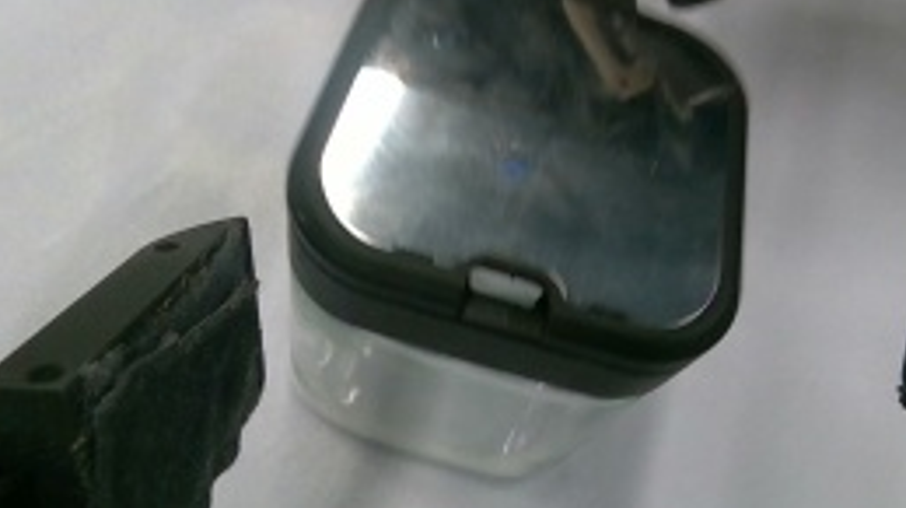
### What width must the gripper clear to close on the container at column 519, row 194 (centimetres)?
It's about 7.4 centimetres across.

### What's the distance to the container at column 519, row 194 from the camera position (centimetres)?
Depth: 12.2 centimetres.

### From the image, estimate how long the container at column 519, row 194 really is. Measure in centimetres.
close to 10.7 centimetres

